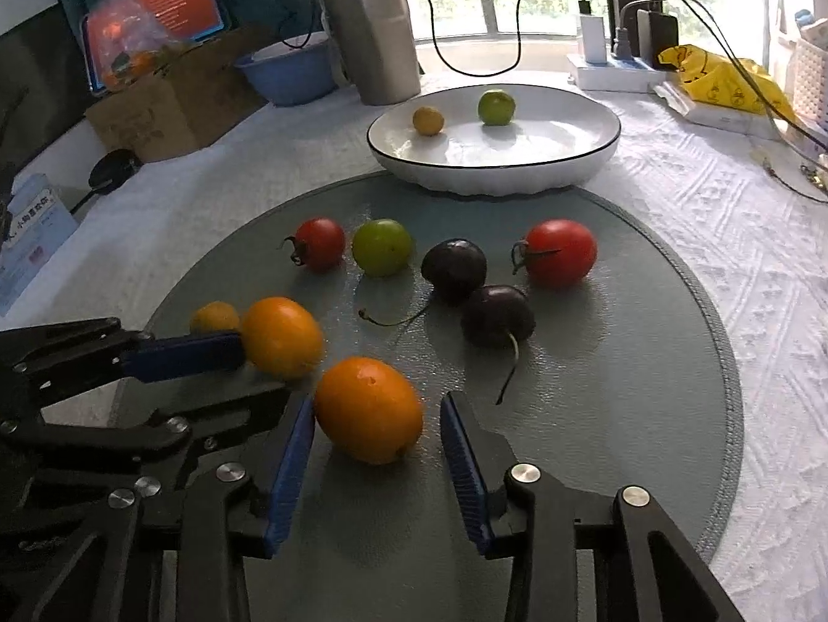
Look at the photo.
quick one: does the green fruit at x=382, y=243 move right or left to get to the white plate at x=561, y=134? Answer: right
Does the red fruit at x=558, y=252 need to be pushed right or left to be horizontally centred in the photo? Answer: left
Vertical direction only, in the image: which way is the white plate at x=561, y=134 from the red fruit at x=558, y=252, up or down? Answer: up
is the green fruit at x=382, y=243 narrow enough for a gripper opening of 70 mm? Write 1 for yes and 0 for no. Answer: 1
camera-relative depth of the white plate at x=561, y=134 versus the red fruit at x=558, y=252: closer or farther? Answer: farther
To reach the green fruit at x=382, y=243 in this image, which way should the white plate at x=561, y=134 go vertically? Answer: down
